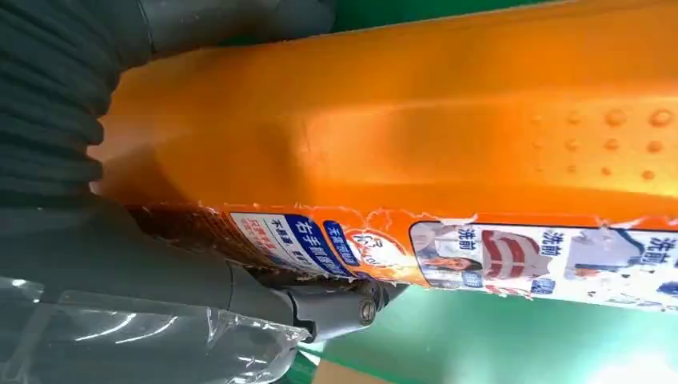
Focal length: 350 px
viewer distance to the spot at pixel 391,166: 0.074 metres
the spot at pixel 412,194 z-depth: 0.075 metres
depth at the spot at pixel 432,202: 0.074 metres
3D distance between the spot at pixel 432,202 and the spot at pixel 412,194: 0.005 metres
